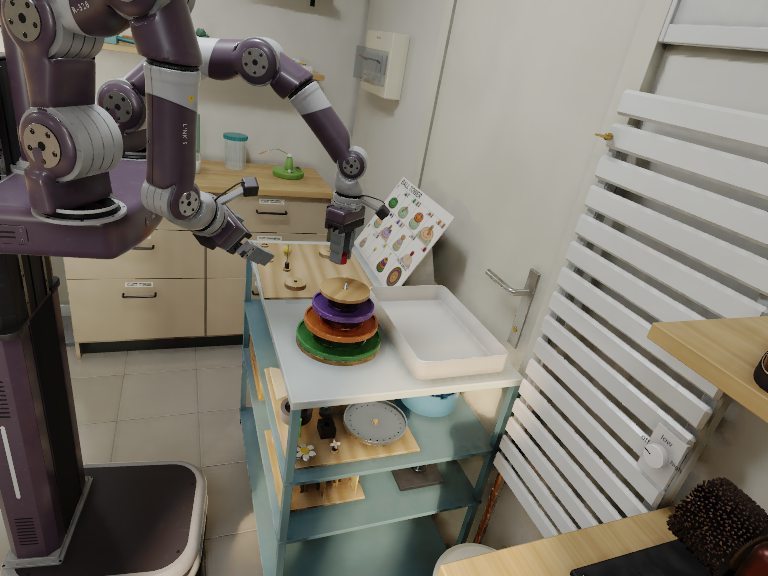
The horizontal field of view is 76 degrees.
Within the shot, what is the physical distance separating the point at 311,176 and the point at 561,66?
151.2 centimetres

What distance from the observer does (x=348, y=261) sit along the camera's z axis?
1669 mm

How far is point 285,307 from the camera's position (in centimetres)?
134.5

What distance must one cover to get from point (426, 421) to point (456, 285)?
451 mm

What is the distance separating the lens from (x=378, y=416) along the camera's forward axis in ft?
4.366

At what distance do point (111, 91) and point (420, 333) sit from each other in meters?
0.896

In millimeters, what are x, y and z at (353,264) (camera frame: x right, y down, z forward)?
(-102, -79, 1654)

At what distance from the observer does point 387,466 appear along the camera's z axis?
1.209 metres

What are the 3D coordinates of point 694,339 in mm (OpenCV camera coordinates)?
(363, 60, 578)

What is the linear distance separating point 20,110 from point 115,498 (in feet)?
3.462

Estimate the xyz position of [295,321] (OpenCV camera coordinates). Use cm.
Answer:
(-23.1, 8.7, 128.9)

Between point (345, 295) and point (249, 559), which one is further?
point (249, 559)

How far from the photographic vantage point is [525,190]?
126.3cm

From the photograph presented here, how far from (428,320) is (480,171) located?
464mm

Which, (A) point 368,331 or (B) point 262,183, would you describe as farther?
(B) point 262,183

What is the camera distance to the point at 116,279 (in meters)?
2.123

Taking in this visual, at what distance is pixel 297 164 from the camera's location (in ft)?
8.435

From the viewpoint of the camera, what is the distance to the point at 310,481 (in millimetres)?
1135

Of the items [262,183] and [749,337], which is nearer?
[749,337]

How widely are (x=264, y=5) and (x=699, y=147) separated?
2.026 meters

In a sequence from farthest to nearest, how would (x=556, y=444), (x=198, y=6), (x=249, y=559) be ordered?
1. (x=198, y=6)
2. (x=249, y=559)
3. (x=556, y=444)

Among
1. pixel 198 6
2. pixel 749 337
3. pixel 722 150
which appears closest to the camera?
pixel 749 337

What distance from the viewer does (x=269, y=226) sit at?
224.4cm
